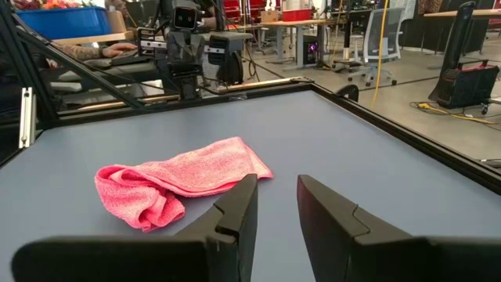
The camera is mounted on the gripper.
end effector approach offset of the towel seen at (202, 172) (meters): 0.251
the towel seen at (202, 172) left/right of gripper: left
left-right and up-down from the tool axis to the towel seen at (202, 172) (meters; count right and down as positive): -0.088, 0.123
